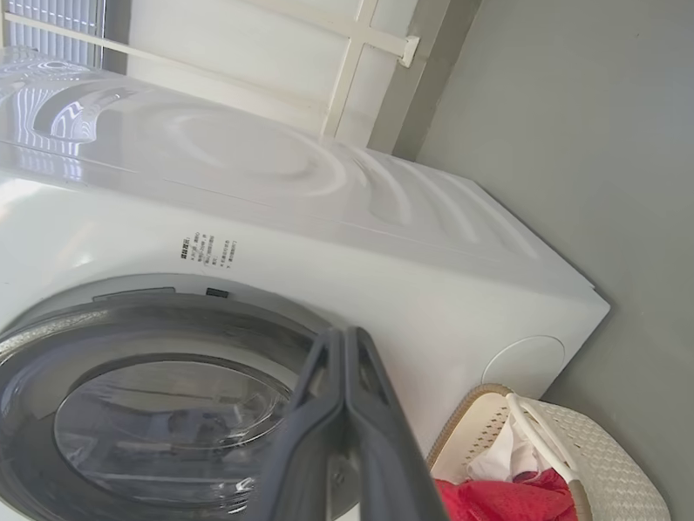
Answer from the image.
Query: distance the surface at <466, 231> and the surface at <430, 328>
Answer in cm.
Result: 14.3cm
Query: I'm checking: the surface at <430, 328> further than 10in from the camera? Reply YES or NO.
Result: YES
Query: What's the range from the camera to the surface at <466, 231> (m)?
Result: 0.526m
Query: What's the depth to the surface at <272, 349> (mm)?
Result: 379mm
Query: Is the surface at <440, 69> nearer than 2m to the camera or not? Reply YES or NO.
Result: YES
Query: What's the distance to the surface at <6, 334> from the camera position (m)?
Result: 0.344m
